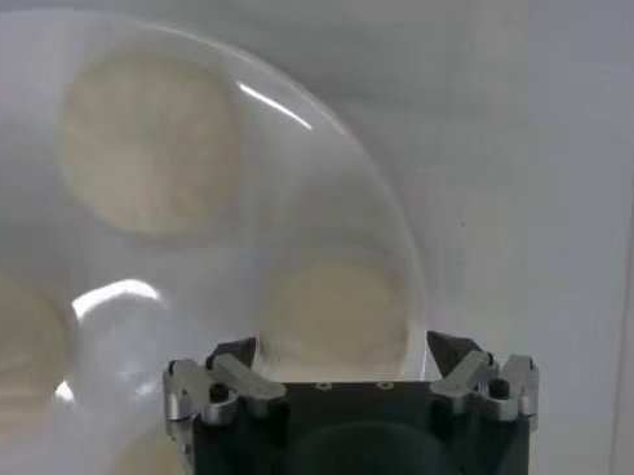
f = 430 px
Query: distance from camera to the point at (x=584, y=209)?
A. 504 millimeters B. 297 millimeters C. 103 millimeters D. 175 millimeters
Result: B
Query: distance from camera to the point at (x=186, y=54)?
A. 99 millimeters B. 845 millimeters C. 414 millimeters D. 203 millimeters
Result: D
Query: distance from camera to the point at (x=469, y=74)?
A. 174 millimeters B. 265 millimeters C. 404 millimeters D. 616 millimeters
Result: B
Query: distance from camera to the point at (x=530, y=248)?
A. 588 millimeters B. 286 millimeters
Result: B
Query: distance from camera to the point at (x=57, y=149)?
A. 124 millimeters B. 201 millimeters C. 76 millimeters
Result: B
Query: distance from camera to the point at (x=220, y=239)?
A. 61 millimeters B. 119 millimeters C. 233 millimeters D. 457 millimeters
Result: C
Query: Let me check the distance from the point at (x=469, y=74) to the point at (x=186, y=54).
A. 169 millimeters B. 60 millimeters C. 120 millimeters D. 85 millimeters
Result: A
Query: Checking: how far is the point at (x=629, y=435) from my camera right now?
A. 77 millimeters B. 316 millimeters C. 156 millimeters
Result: B
